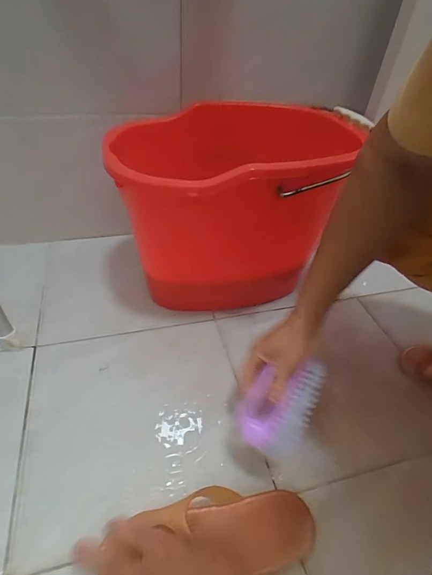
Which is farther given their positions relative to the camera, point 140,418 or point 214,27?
point 214,27

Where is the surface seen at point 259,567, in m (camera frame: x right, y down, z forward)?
(0.045, 0.290, 0.351)

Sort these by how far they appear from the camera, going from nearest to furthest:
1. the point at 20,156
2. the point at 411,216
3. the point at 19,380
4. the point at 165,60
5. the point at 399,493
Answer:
the point at 411,216, the point at 399,493, the point at 19,380, the point at 165,60, the point at 20,156

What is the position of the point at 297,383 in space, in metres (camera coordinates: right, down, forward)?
(0.098, 0.115, 0.408)

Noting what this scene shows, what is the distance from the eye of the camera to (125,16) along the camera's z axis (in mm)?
383

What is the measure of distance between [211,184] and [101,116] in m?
0.37

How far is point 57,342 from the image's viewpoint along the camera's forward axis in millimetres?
566

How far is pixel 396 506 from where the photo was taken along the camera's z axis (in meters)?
0.42

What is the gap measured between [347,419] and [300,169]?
1.147 ft

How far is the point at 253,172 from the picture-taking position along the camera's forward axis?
1.334 ft

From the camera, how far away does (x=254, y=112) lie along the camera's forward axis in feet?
2.03

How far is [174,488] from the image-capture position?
411 mm

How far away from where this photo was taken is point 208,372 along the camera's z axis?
0.53m

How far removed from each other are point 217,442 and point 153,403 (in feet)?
0.35

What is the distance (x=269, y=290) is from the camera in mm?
657

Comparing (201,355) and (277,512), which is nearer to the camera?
(277,512)

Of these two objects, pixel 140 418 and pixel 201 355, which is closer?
pixel 140 418

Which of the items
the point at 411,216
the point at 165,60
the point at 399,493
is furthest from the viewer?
the point at 165,60

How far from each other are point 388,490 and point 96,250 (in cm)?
66.1

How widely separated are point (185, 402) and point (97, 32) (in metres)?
0.49

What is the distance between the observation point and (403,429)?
488mm

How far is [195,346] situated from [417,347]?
1.280ft

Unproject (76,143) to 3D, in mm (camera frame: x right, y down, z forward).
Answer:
(-257, -265, 624)
